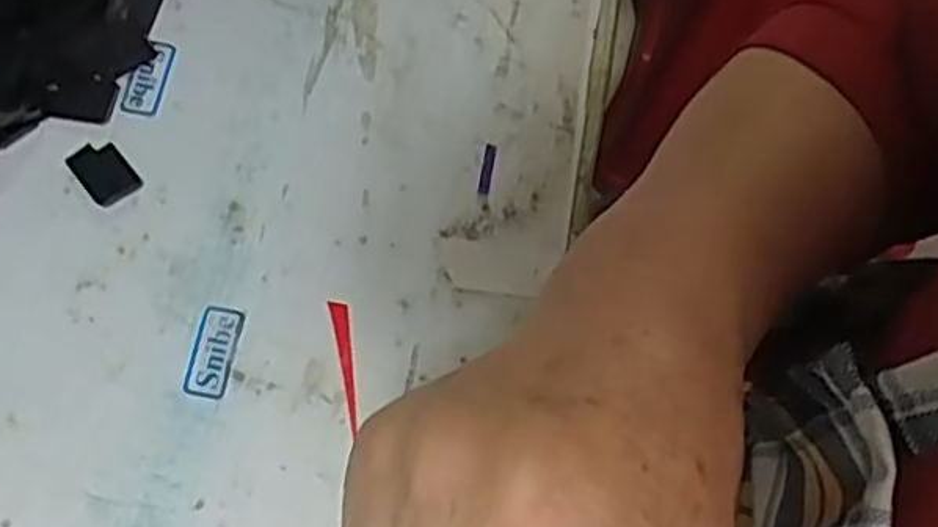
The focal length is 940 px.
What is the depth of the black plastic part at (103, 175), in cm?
35.5
